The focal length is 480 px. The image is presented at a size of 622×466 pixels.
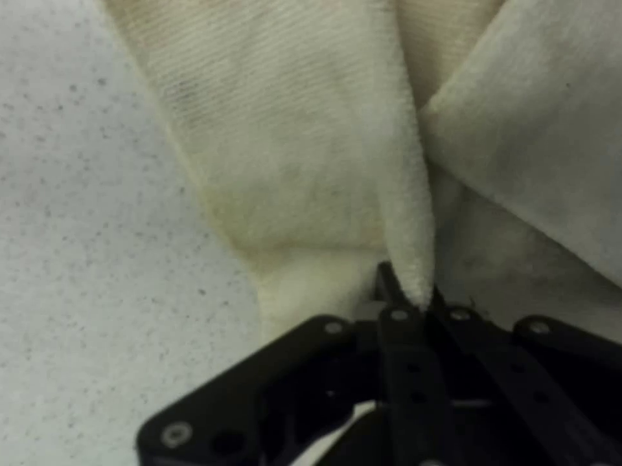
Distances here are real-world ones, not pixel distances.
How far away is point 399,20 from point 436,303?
8.5 centimetres

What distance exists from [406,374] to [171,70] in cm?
11.3

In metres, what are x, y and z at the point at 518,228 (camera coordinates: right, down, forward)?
(0.074, -0.002, 0.169)

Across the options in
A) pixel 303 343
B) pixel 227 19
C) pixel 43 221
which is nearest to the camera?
pixel 303 343

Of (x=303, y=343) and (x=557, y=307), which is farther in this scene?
(x=557, y=307)

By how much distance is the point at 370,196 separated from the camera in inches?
6.19

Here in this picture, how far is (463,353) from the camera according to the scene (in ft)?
0.361

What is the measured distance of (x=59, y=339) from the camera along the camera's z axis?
0.193 meters

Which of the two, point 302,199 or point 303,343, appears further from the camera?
point 302,199

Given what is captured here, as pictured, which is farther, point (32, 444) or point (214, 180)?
point (32, 444)

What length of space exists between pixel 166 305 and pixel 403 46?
127mm

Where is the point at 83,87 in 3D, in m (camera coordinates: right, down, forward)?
(-0.073, -0.047, 0.153)

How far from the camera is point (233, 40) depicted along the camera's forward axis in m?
0.144

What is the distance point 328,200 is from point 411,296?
0.043m

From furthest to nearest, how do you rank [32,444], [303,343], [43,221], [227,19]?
1. [32,444]
2. [43,221]
3. [227,19]
4. [303,343]

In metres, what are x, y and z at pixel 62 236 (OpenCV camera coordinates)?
(-0.091, 0.001, 0.174)

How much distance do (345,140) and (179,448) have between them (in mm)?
102

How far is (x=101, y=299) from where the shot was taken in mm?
185

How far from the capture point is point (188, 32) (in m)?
0.143

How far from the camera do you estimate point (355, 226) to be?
16.3 cm

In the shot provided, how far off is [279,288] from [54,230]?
85mm

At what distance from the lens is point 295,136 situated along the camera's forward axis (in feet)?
0.504

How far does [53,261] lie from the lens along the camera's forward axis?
17.8 centimetres
